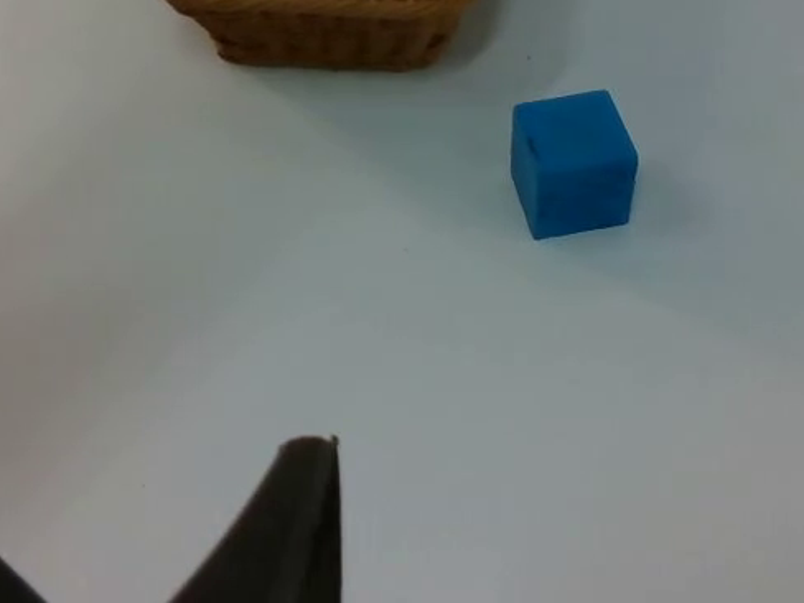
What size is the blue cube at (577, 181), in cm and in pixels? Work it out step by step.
Actual size ~ 6.9 cm
Edge pixels: (562, 95), (586, 231)
Size in the image = sqrt((586 - 562)**2 + (231 - 95)**2) = 138 px
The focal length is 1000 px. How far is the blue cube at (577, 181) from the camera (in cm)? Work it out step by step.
Depth = focal length * actual size / size in the image = 1000 * 6.9 / 138 = 50.0 cm
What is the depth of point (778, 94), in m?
0.560
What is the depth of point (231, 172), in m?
0.557
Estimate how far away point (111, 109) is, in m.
0.599
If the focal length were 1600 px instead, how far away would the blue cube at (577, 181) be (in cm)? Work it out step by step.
Depth = focal length * actual size / size in the image = 1600 * 6.9 / 138 = 80.0 cm
